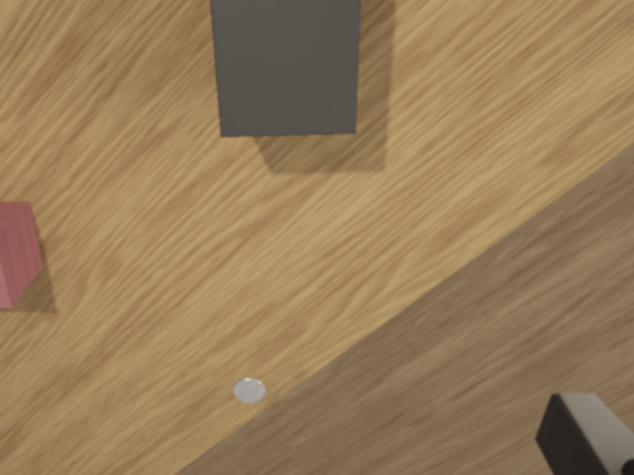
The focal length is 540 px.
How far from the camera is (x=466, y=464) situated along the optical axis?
157.1 cm

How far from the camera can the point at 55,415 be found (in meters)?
0.409

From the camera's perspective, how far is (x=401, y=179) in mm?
336

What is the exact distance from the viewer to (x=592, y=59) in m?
0.311

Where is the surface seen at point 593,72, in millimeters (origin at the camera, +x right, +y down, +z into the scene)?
(152, -92, 314)

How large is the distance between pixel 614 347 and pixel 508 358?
0.827 ft

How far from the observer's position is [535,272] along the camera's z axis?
50.63 inches

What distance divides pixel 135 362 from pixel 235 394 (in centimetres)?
7.8

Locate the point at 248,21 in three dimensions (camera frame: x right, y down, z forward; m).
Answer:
(-0.028, -0.088, 0.219)

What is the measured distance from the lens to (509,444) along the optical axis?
5.064ft

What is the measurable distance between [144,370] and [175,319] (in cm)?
5.4

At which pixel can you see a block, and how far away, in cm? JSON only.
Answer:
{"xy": [286, 26], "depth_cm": 22.1}

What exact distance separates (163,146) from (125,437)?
9.73 inches

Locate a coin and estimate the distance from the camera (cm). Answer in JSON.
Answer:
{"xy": [248, 389], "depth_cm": 40.5}

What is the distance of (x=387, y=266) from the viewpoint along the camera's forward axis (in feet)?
1.196

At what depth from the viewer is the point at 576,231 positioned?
1242 mm
